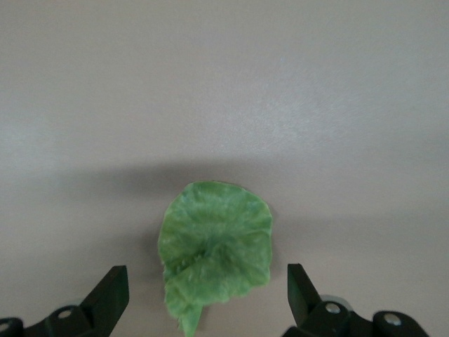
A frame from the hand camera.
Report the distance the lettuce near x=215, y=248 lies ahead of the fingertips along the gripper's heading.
about 9.0 cm
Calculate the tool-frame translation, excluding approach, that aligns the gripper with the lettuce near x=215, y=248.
0.2 cm right, 2.6 cm down
